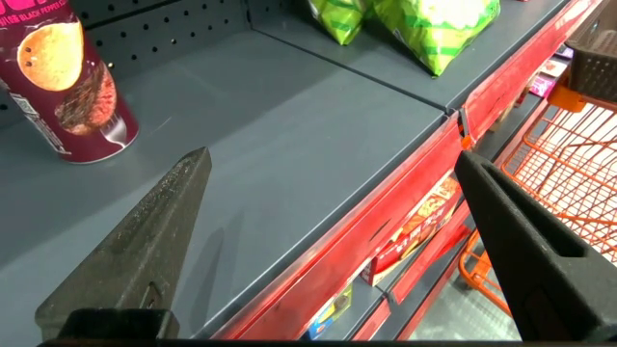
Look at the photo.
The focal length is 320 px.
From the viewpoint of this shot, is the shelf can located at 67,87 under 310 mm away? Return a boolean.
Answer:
true
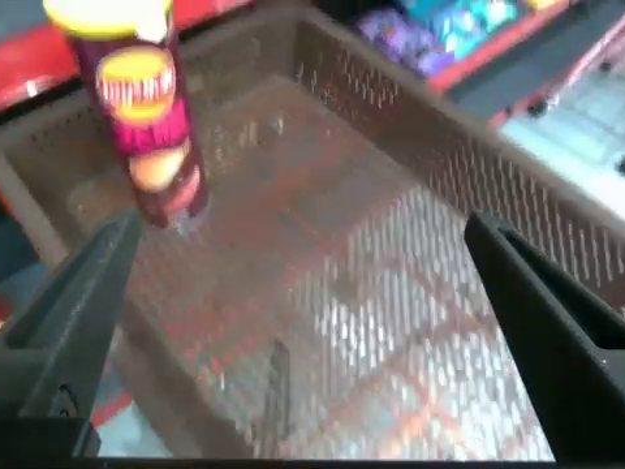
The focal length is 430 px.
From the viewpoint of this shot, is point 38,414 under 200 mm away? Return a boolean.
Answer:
true
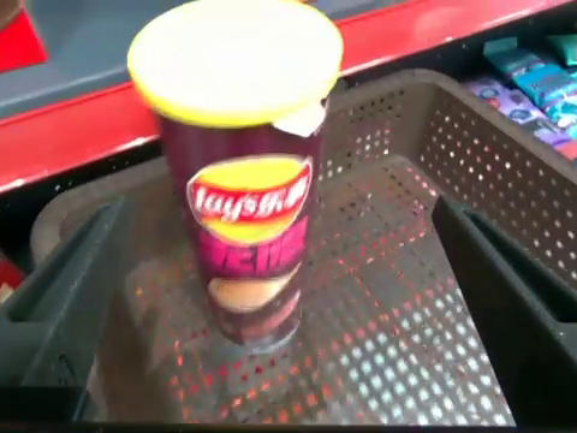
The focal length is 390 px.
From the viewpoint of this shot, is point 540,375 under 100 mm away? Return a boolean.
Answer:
true
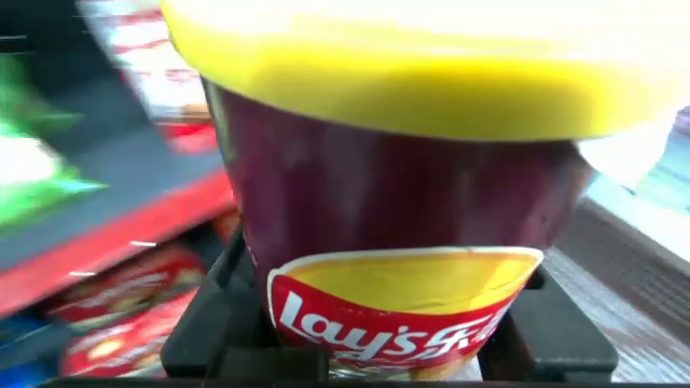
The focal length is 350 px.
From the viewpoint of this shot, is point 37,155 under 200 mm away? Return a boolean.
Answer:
false
